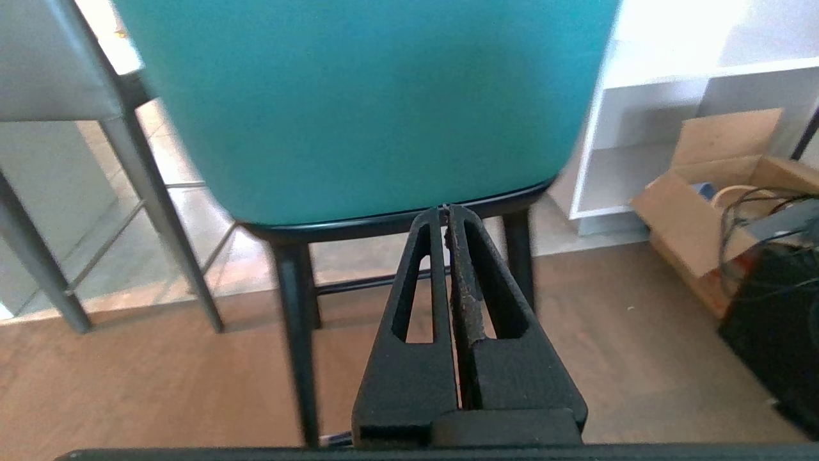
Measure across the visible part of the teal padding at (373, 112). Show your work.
Physical span ≈ 32.0 cm
Endpoints: (169, 112), (585, 112)
Apparent span = 585 - 169 = 416 px
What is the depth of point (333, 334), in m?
0.962
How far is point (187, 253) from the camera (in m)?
0.846
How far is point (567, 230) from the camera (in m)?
1.201
